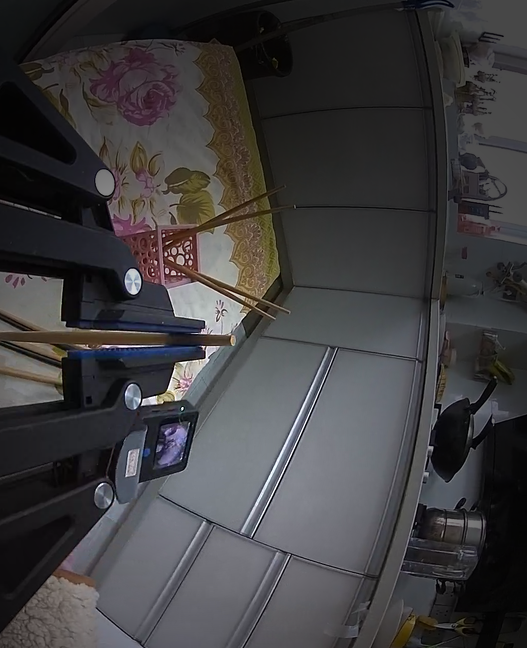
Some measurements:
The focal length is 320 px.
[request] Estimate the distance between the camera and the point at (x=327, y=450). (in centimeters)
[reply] 82.2 cm.
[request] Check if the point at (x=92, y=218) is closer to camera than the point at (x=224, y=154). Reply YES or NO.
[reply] YES
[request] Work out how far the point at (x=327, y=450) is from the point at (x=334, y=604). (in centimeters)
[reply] The distance is about 43.2 cm.
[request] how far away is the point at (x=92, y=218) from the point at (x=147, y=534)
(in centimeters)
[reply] roughly 91.9 cm
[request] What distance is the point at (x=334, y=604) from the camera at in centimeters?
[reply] 47.9 cm.
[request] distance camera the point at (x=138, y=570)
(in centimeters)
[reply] The point at (x=138, y=570) sits about 60.7 cm away.
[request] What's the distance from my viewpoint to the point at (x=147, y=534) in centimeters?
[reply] Approximately 70.0 cm.
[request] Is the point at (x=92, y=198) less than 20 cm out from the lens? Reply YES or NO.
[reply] YES
